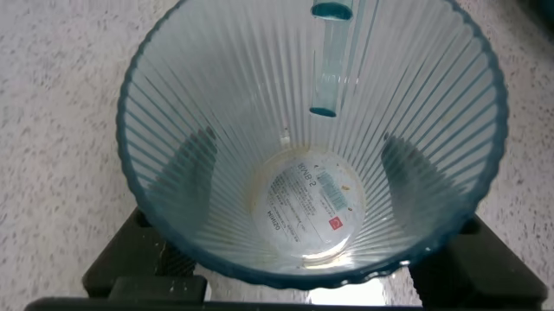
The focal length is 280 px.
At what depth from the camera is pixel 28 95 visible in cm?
23.7

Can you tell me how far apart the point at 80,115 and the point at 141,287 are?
22.8 centimetres

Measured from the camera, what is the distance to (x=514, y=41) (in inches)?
9.97

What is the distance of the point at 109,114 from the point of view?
0.236 meters

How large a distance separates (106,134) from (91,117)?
0.068 ft

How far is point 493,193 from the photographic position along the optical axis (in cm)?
23.3

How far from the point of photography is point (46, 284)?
0.215 m

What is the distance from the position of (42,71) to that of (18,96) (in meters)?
0.029

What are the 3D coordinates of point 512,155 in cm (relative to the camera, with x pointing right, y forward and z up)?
(20.8, 23.8, 0.0)

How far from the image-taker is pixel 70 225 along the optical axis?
22.2 centimetres

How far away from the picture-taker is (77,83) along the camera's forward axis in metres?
0.240

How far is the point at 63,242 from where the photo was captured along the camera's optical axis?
22.0cm

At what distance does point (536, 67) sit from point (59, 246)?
17.13 inches

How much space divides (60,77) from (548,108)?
429mm

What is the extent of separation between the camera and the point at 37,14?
24.8cm

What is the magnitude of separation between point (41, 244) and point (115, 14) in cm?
20.5

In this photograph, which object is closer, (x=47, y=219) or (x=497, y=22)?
(x=47, y=219)

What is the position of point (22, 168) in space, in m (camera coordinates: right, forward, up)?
(-0.205, 0.228, -0.012)

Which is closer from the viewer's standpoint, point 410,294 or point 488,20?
point 410,294

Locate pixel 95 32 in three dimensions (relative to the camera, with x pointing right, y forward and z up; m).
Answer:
(-0.157, 0.247, 0.109)
